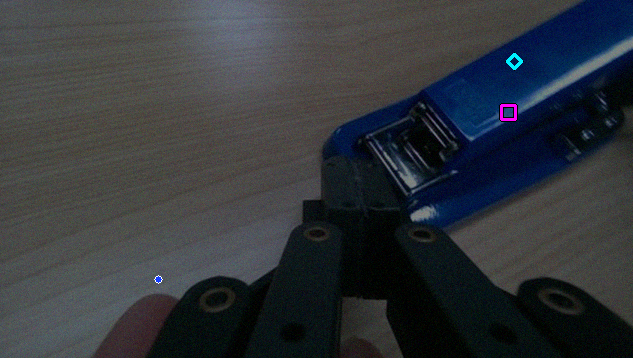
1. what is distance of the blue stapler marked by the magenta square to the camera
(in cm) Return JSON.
{"result_cm": 10}
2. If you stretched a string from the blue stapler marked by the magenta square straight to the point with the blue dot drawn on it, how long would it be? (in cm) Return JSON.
{"result_cm": 11}
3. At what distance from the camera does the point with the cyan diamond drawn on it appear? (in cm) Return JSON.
{"result_cm": 11}
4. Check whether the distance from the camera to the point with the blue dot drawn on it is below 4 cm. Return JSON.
{"result": false}
